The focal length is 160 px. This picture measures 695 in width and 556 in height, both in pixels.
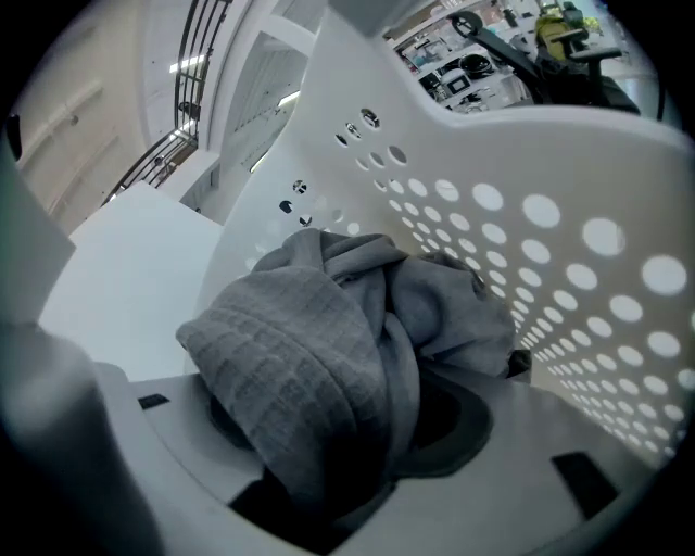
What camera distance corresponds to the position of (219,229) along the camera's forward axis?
1.09 m

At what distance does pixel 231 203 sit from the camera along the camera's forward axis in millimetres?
3429

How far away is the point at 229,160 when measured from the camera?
293.1cm

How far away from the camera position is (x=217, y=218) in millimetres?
3162

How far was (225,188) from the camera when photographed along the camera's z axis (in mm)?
3319

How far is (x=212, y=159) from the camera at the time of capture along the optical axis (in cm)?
218.3
